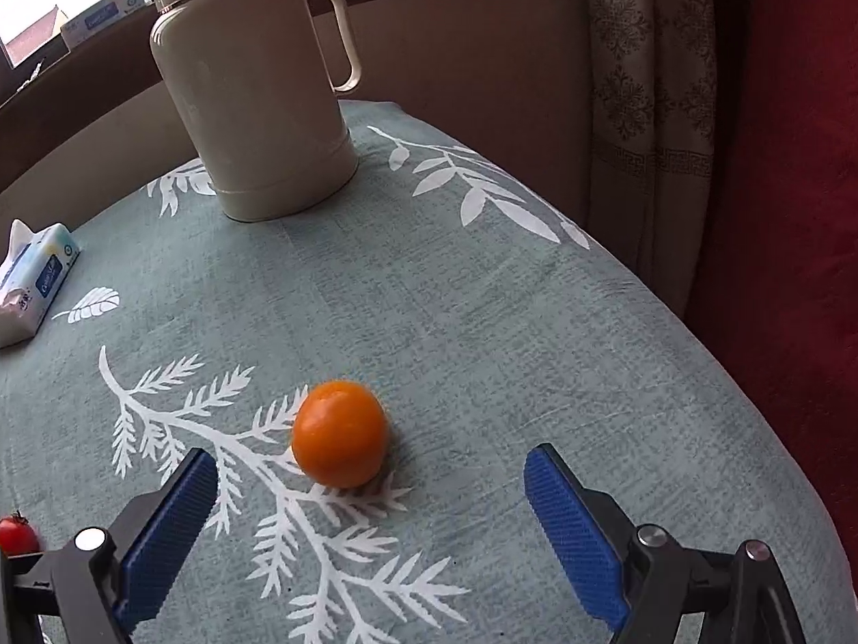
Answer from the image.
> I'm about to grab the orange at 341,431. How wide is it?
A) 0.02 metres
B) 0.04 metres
B
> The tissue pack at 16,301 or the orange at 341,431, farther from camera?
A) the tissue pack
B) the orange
A
